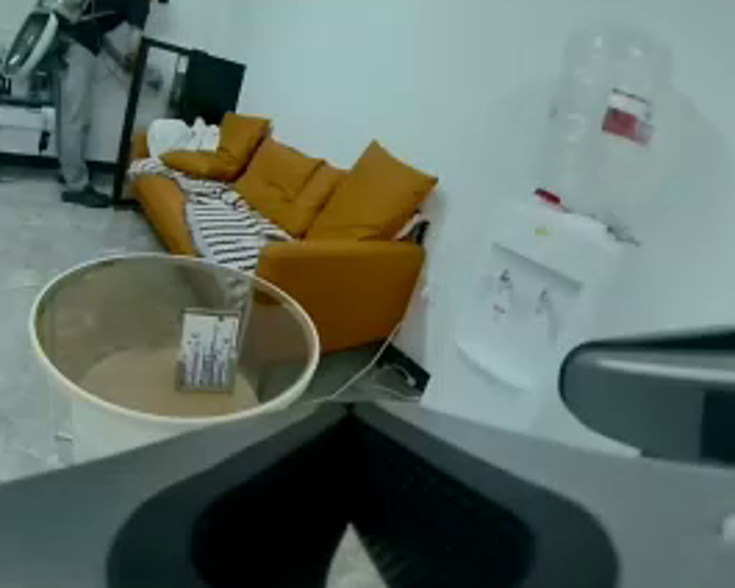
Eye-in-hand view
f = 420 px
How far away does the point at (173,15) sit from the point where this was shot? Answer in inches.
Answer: 88.0 inches.
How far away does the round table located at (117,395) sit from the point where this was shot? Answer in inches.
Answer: 36.1 inches.
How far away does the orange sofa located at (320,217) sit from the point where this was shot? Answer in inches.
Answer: 62.1 inches.
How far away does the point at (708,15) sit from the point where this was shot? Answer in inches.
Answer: 30.0 inches.
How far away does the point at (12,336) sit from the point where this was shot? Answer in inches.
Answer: 43.4 inches.
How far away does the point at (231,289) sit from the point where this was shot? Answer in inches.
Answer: 44.0 inches.
